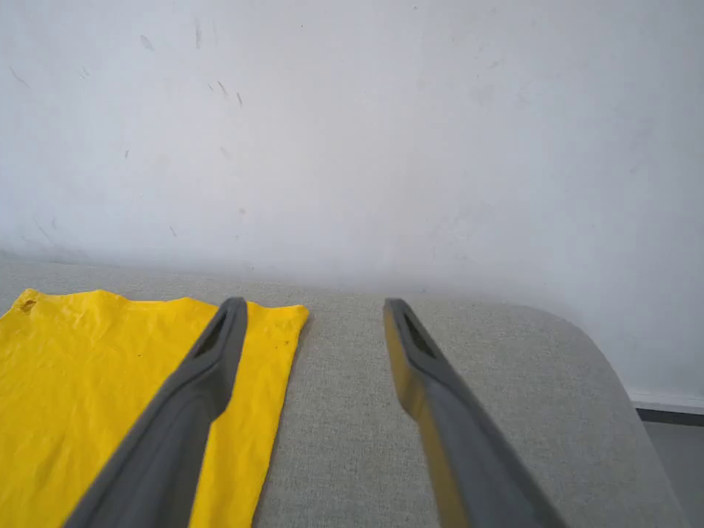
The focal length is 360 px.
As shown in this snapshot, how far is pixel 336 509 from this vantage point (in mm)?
260

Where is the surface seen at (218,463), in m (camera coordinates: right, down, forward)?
(-0.104, 0.155, 0.272)

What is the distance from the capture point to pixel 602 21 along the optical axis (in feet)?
1.075

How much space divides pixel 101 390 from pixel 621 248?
602 millimetres

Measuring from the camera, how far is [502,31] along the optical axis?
0.340 meters

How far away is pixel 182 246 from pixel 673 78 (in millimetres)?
624

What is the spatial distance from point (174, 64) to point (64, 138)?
21.7cm

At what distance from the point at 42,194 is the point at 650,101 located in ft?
2.617

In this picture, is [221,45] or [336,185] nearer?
[221,45]

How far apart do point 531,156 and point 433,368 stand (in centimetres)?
40.0

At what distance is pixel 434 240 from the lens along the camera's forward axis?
0.497 m

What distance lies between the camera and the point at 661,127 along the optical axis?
0.379 metres

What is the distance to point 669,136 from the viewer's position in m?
0.385

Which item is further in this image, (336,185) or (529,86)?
(336,185)

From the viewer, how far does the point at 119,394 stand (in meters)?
0.314

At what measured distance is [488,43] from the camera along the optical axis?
0.348 meters

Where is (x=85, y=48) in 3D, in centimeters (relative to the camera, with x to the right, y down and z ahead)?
(-30.5, -24.8, 37.9)

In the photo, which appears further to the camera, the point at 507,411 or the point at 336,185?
the point at 336,185

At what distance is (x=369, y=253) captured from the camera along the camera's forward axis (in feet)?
1.714

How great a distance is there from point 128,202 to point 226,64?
27.4 cm

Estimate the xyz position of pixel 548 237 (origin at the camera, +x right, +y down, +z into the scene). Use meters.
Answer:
(0.244, -0.034, 0.476)
